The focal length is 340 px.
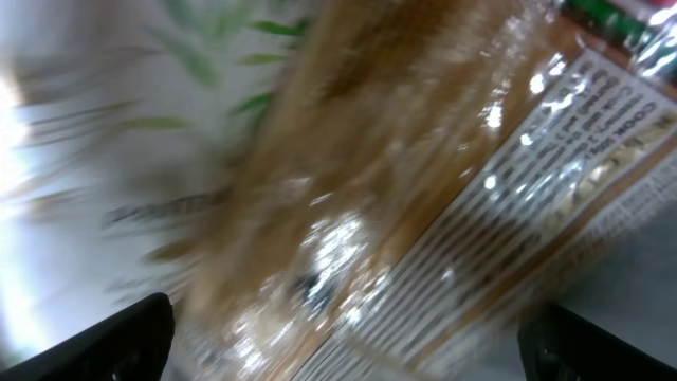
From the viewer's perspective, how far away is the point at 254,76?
0.081 metres

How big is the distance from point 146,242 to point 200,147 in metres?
0.031

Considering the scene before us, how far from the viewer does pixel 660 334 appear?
9.0cm

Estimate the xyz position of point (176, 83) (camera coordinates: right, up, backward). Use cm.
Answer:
(-3.4, 2.3, -7.1)

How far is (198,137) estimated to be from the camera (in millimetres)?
81

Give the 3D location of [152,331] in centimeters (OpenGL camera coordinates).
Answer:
(-4.7, -3.6, -8.7)

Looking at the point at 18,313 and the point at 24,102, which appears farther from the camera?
the point at 18,313

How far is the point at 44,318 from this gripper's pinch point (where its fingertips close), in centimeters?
8.2

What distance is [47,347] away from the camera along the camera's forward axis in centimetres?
10.3

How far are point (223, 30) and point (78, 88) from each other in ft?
0.095

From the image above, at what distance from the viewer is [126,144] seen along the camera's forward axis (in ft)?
0.235

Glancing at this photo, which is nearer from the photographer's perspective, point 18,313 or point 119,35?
point 119,35

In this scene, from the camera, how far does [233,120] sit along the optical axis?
8.4 cm

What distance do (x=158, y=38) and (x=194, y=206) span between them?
0.043 m

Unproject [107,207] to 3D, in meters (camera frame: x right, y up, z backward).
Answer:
(-0.053, -0.004, -0.078)

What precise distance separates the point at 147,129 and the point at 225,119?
17 millimetres

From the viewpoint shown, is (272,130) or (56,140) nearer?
(56,140)

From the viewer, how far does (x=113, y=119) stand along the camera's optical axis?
2.66 inches

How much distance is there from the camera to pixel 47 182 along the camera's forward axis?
6.9cm

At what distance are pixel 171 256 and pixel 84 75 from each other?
0.054 m

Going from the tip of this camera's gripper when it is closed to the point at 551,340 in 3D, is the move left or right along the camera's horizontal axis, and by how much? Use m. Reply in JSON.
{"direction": "right", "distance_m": 0.047}

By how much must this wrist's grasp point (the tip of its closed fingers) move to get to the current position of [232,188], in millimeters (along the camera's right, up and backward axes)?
(-29, 34, 0)

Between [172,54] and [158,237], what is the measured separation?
0.048 metres

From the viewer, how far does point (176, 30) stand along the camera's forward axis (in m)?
0.065
